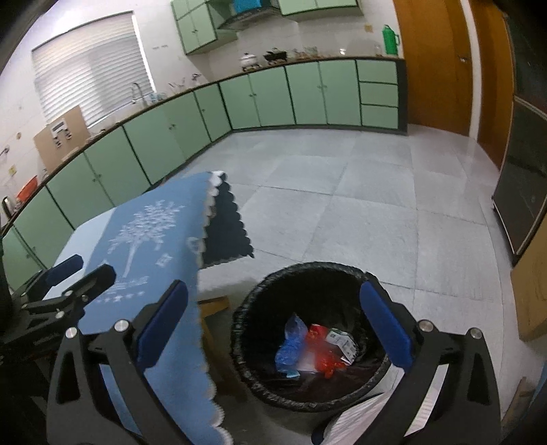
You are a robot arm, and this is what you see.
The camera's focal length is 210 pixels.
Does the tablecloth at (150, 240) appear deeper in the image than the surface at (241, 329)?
No
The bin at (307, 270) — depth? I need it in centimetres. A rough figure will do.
I'd estimate 48 cm.
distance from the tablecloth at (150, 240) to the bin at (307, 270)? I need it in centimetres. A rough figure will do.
Approximately 35 cm.
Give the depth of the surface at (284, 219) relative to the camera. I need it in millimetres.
Roughly 1093 mm from the viewpoint.
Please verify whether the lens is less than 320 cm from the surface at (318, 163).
Yes
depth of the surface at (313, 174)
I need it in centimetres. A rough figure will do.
The depth is 136 cm.
